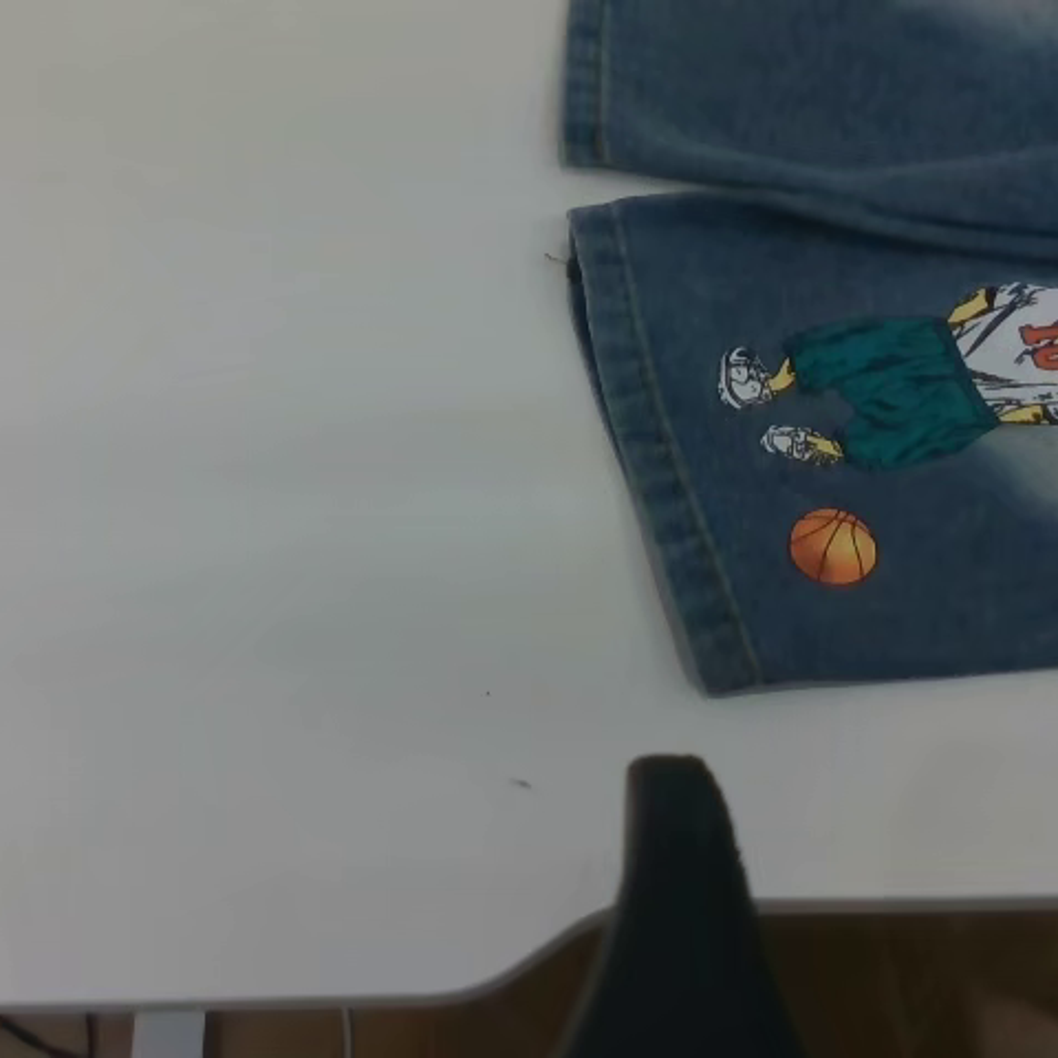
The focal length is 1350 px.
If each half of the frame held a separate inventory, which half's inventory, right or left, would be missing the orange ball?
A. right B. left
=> B
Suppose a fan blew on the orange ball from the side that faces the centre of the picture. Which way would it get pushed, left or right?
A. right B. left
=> A
